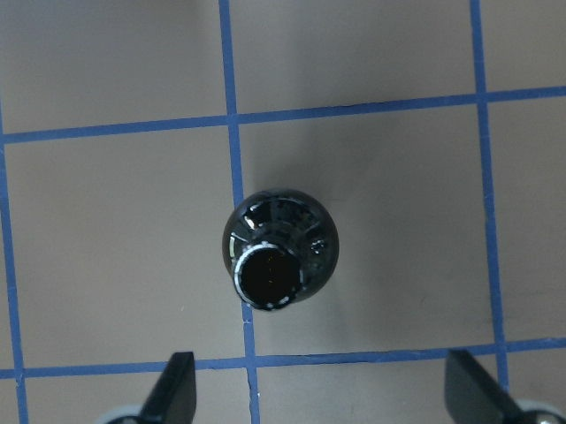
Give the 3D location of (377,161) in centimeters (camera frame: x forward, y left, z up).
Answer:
(39.6, -8.7, 4.8)

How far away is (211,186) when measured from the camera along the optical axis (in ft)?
1.322

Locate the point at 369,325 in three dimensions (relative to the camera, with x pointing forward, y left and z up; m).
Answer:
(0.399, -0.080, -0.112)

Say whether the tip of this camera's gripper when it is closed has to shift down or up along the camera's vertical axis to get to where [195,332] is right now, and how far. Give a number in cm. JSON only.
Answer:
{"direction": "down", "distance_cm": 6.2}

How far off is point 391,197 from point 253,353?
20.5cm

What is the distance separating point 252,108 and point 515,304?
31.7cm

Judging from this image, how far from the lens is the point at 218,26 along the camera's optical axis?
39.9 centimetres

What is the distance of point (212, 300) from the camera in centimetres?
40.5

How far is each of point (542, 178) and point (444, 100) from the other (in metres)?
0.120

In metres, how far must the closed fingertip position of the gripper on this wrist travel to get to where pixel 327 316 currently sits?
0.246

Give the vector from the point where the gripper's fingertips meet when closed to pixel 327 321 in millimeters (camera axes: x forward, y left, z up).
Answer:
(240, -28, -49)

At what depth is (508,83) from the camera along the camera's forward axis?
389 mm

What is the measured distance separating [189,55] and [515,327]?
41.2 cm

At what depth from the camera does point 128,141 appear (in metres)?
0.405

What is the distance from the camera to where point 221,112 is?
15.77 inches

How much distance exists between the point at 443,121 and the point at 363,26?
11.9 cm

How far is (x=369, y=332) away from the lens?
0.399 m

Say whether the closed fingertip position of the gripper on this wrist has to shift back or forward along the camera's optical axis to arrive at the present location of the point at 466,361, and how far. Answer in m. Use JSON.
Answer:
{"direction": "back", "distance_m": 0.026}

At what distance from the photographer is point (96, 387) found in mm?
411

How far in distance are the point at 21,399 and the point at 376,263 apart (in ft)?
1.265

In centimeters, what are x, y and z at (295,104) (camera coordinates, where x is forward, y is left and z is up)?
(39.8, -0.9, 10.4)

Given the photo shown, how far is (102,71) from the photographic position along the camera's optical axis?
1.326 ft
